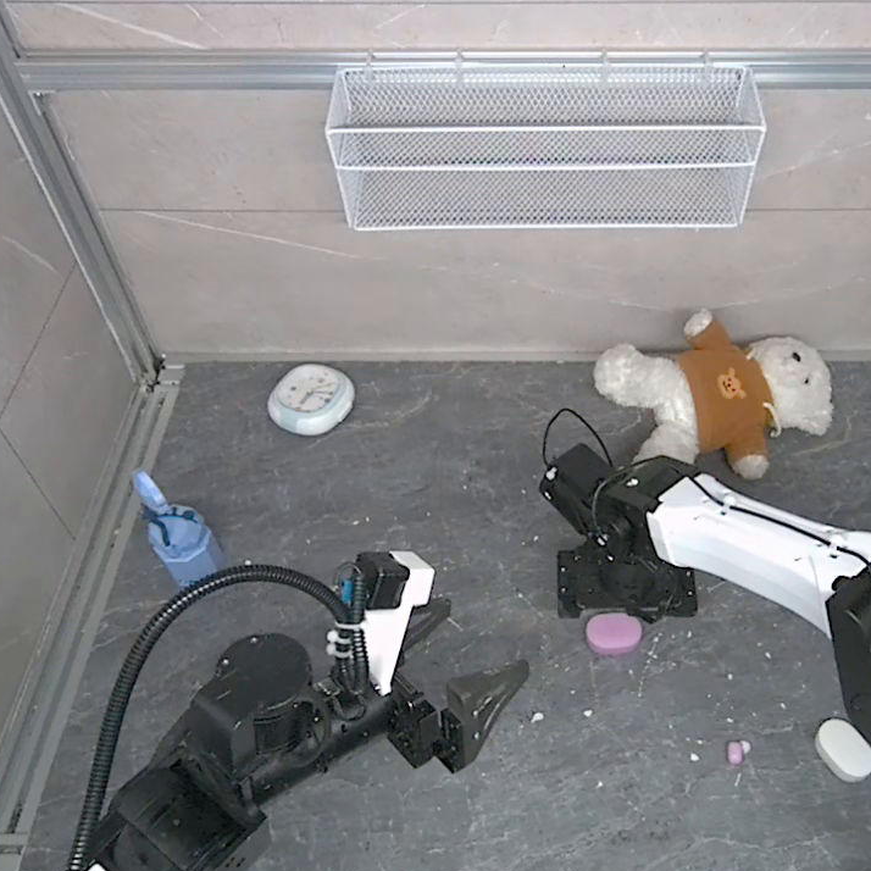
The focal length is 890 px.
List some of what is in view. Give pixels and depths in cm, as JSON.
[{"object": "white wire mesh basket", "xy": [400, 125], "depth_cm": 93.9}]
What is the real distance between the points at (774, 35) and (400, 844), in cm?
88.9
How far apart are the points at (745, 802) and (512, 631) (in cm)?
29.0
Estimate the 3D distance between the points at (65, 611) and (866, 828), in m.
0.90
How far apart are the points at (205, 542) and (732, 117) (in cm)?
73.4
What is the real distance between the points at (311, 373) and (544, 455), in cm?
32.9
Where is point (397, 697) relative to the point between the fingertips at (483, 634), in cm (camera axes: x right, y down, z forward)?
-5.4, 2.1, -9.2
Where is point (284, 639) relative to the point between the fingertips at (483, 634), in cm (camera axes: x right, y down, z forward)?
-11.6, -2.9, -14.2
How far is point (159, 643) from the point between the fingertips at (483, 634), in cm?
26.5
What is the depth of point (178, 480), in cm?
111.1
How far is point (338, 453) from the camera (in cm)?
113.4
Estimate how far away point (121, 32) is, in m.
0.92
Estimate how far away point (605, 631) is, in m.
0.94
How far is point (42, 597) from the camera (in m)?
1.04
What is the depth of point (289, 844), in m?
0.83
